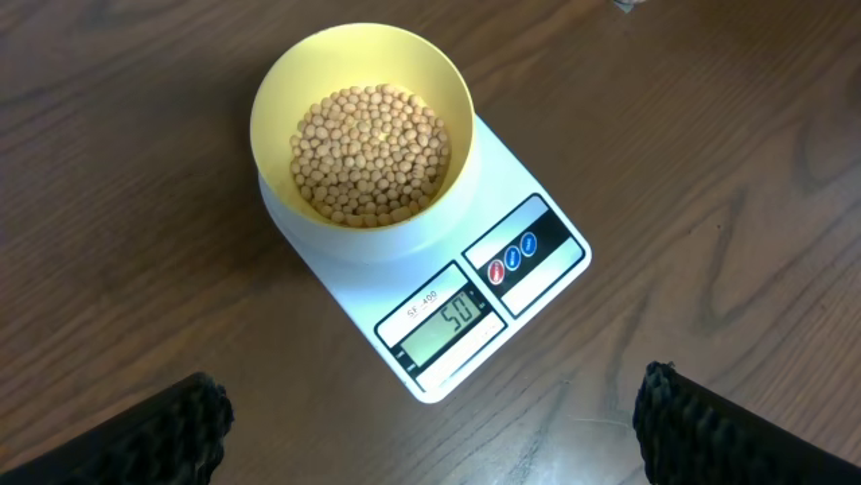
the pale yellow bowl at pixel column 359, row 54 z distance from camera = 10.2 in
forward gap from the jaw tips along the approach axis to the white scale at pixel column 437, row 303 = 6.4 in
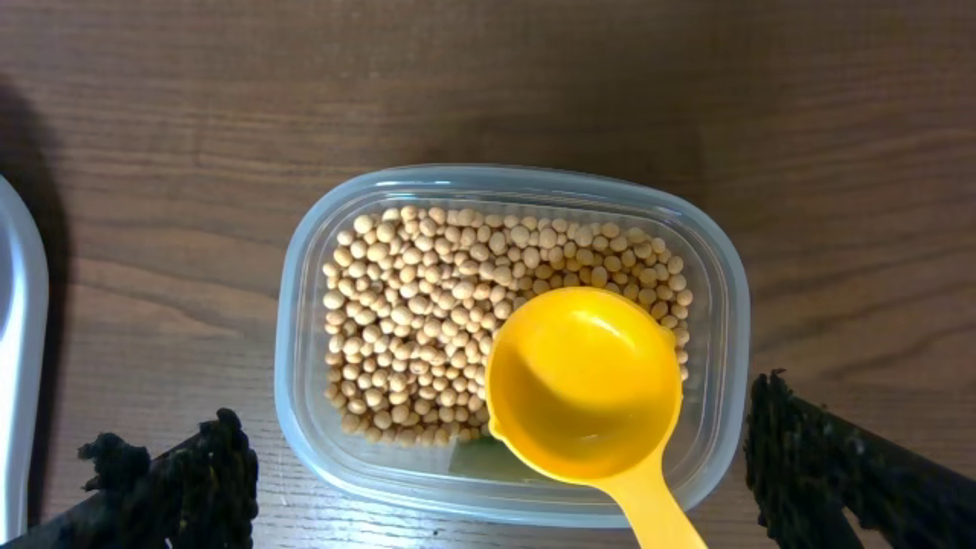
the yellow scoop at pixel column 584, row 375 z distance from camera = 6.9 in
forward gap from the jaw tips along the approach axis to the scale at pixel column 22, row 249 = 5.6 in
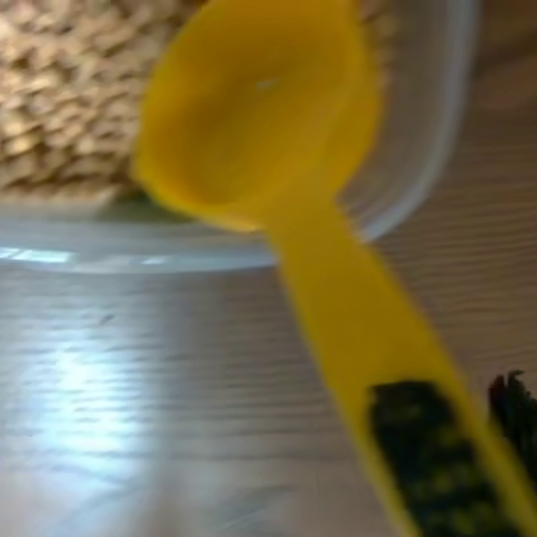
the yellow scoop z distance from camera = 5.3 in
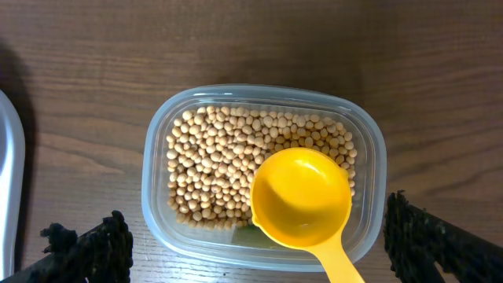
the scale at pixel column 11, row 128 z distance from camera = 9.1 in
